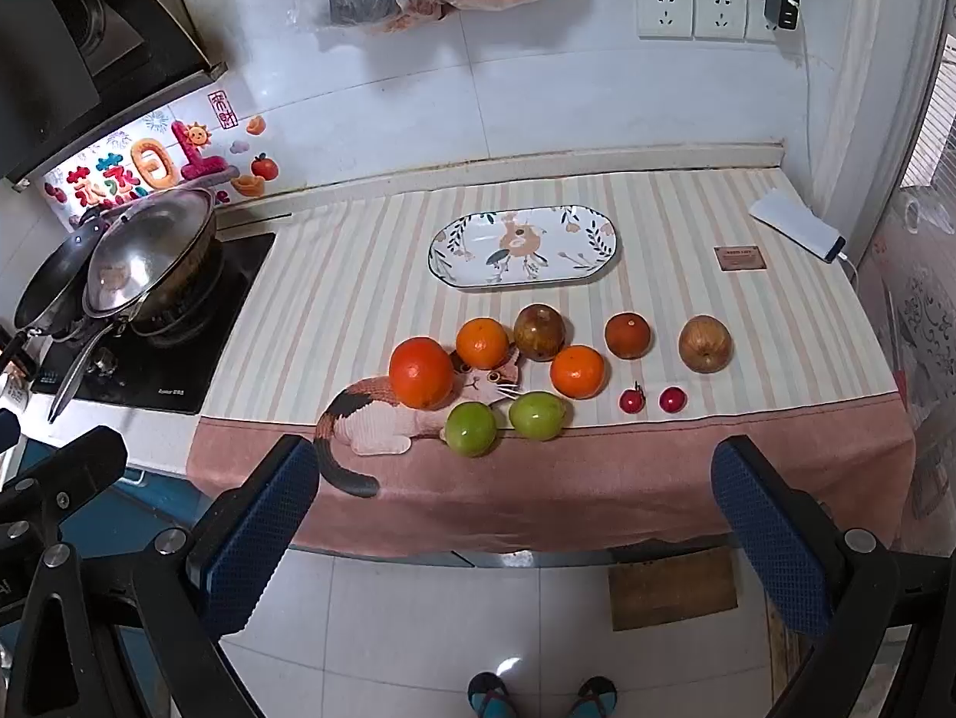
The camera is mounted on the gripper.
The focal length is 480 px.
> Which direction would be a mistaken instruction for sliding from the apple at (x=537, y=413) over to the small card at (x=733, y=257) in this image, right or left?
left
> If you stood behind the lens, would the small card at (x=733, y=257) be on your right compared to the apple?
yes
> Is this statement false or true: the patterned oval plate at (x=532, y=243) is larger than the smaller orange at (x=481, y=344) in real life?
true
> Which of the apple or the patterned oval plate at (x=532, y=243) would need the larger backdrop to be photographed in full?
the patterned oval plate
